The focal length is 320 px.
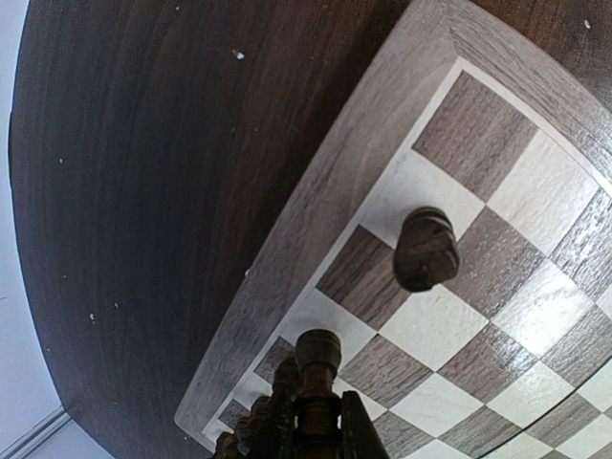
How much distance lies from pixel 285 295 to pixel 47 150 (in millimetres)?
246

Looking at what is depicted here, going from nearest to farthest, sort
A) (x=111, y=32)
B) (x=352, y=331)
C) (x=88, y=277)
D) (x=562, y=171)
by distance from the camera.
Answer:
1. (x=562, y=171)
2. (x=352, y=331)
3. (x=111, y=32)
4. (x=88, y=277)

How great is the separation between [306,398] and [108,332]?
23.3 centimetres

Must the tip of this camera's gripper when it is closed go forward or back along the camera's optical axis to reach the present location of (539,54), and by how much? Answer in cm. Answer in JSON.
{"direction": "back", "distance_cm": 2.1}

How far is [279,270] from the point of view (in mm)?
124

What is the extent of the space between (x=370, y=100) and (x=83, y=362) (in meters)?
0.386

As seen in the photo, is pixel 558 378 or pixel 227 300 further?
pixel 227 300

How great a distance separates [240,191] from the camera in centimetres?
14.8

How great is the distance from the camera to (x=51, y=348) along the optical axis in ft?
1.061

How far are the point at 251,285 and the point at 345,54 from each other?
10.2cm

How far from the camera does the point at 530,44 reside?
0.236ft

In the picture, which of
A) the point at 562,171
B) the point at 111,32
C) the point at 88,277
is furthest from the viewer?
the point at 88,277

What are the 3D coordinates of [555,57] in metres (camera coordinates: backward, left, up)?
(-0.087, -0.093, 0.070)

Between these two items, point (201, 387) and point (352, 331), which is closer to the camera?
point (352, 331)

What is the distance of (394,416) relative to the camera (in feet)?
0.420

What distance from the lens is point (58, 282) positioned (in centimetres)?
24.8

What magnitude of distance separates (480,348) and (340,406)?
0.059 meters

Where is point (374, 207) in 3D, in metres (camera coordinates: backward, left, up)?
(-0.105, -0.020, 0.011)

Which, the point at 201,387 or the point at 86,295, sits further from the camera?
the point at 86,295

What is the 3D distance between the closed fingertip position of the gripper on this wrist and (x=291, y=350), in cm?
4.4

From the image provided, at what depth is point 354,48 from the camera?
0.113m

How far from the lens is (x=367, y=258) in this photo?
0.364ft

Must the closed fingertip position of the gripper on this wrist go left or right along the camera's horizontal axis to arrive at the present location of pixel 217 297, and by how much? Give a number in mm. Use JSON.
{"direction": "left", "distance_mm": 56}

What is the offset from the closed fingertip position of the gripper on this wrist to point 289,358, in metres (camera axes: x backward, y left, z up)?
(-0.043, 0.013, 0.000)

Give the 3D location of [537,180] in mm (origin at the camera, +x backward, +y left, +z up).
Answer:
(-84, -70, 19)

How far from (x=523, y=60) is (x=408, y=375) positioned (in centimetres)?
12.2

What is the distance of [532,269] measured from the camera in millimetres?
92
